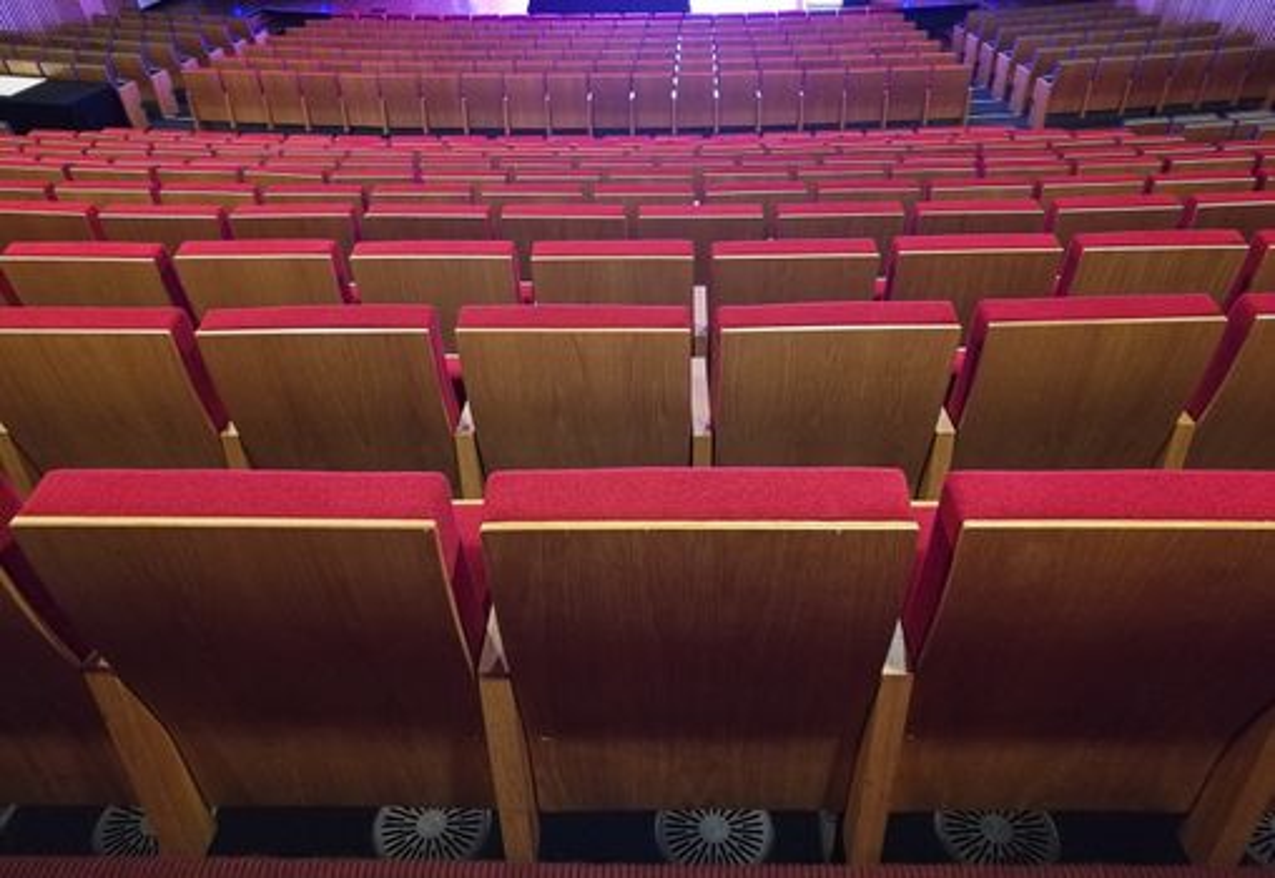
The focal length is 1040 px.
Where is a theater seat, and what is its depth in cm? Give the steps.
Location: (282, 625)
Opposite edges: (31, 500), (478, 726)
Apparent size = √((478 - 31)² + (726 - 500)²) = 501 px
Physical size ≈ 58.7 cm
Distance = focal length × physical size / apparent size = 1040 × 58.7 / 501 = 121.9 cm
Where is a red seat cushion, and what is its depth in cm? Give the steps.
Location: (264, 505)
Opposite edges: (43, 480), (455, 530)
Apparent size = √((455 - 43)² + (530 - 480)²) = 415 px
Physical size ≈ 44.9 cm
Distance = focal length × physical size / apparent size = 1040 × 44.9 / 415 = 112.5 cm
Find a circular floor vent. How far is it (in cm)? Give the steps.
Location: (997, 836)
Opposite edges: (934, 829), (1060, 841)
Apparent size = √((1060 - 934)² + (841 - 829)²) = 127 px
Physical size ≈ 19.4 cm
Distance = focal length × physical size / apparent size = 1040 × 19.4 / 127 = 158.9 cm
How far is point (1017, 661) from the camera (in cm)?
126.0
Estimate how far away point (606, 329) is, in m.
1.76
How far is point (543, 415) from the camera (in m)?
1.94
